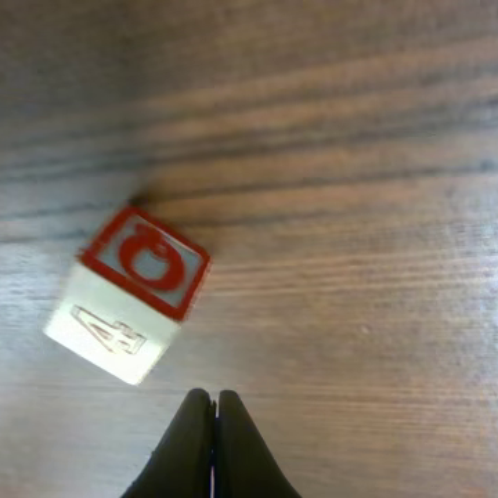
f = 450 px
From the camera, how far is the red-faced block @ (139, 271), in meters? roughly 0.113 m
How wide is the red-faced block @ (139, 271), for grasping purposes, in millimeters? roughly 28 mm
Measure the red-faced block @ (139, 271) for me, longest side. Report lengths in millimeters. roughly 41 mm
